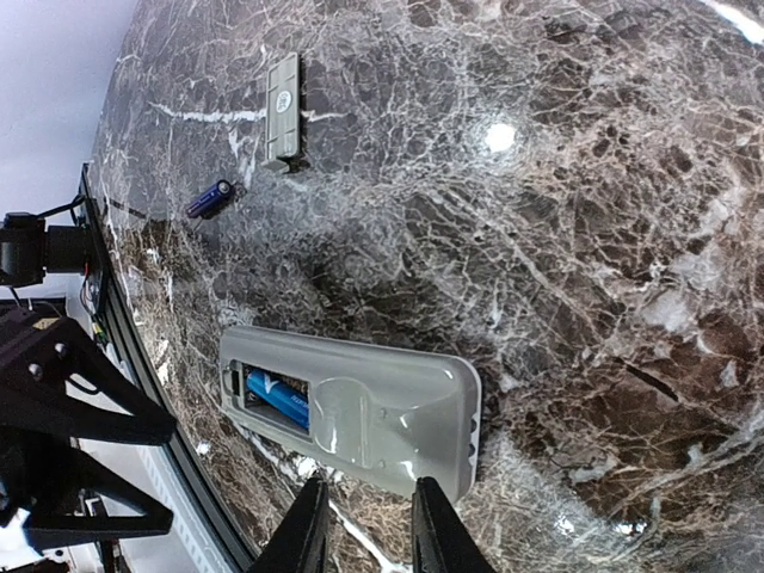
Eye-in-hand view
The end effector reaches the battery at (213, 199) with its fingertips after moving 89 millimetres to the left, 39 millimetres up and 152 millimetres forward.
